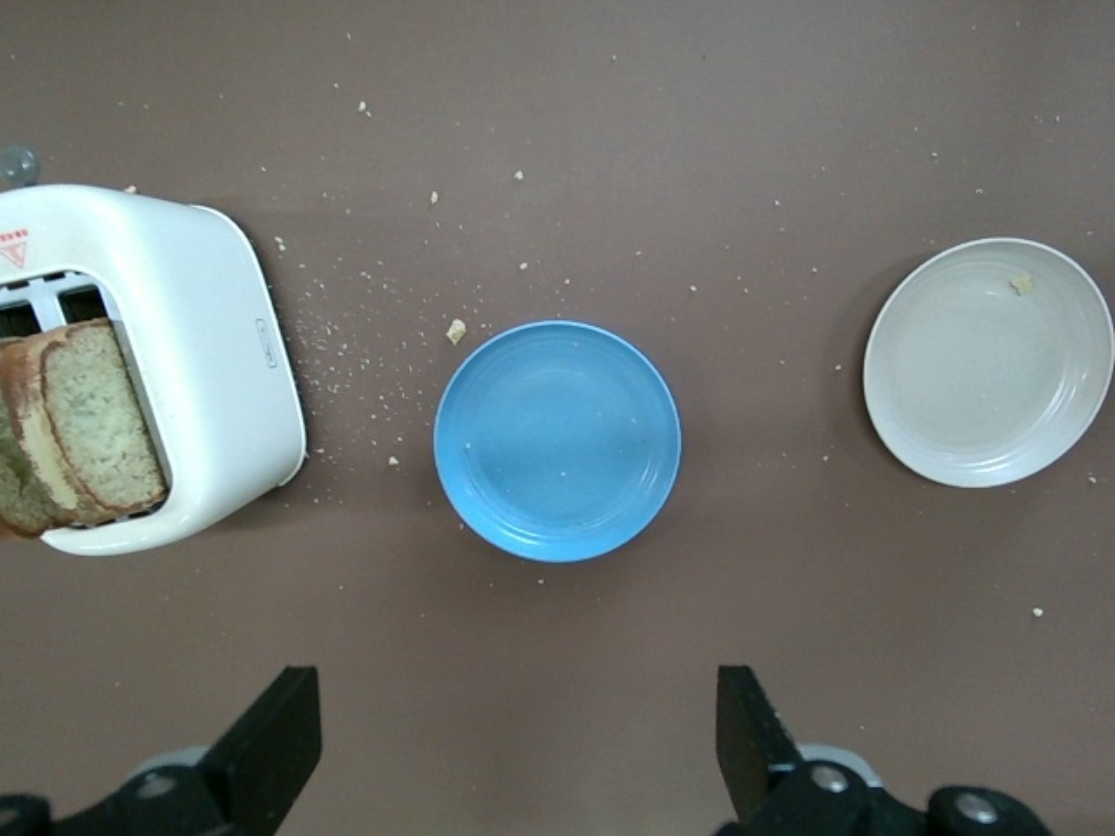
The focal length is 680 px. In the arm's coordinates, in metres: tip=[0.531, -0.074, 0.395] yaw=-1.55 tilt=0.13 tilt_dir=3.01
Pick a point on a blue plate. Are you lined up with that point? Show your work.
Blue plate: at (554, 427)
Spot straight below the gripper: (560, 398)
Error right in the image ≈ -0.004 m
Error up in the image ≈ -0.024 m
Image right, in the arm's axes = (cos(yaw), sin(yaw)) = (cos(-1.55), sin(-1.55)) = (0.021, -1.000)
Image up, in the arm's axes = (-sin(yaw), cos(yaw)) = (1.000, 0.021)
Move = error right × image right + error up × image up = -0.004 × (0.021, -1.000) + (-0.024) × (1.000, 0.021) = (-0.024, 0.003) m
New position = tip + move = (0.531, -0.074) + (-0.024, 0.003) = (0.507, -0.071) m
Length of the move = √((-0.024)² + 0.003²) = 0.024 m
Lined up (within 0.02 m)? 0.024 ≥ 0.02, so no
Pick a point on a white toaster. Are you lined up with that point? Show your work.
White toaster: at (171, 270)
Spot straight below the gripper: (560, 398)
Error right in the image ≈ -0.233 m
Error up in the image ≈ 0.107 m
Image right, in the arm's axes = (cos(yaw), sin(yaw)) = (cos(-1.55), sin(-1.55)) = (0.021, -1.000)
Image up, in the arm's axes = (-sin(yaw), cos(yaw)) = (1.000, 0.021)
Move = error right × image right + error up × image up = -0.233 × (0.021, -1.000) + 0.107 × (1.000, 0.021) = (0.102, 0.235) m
New position = tip + move = (0.531, -0.074) + (0.102, 0.235) = (0.633, 0.161) m
Length of the move = √(0.102² + 0.235²) = 0.256 m
Lined up (within 0.02 m)? 0.256 ≥ 0.02, so no
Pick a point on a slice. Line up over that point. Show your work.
Slice: at (79, 422)
Spot straight below the gripper: (560, 398)
Error right in the image ≈ -0.267 m
Error up in the image ≈ 0.024 m (measured in the arm's xy plane; from this camera angle, the point appears below the landing spot)
Image right, in the arm's axes = (cos(yaw), sin(yaw)) = (cos(-1.55), sin(-1.55)) = (0.021, -1.000)
Image up, in the arm's axes = (-sin(yaw), cos(yaw)) = (1.000, 0.021)
Move = error right × image right + error up × image up = -0.267 × (0.021, -1.000) + 0.024 × (1.000, 0.021) = (0.018, 0.268) m
New position = tip + move = (0.531, -0.074) + (0.018, 0.268) = (0.549, 0.194) m
Length of the move = √(0.018² + 0.268²) = 0.269 m
Already lined up (within 0.02 m)? 0.269 ≥ 0.02, so no
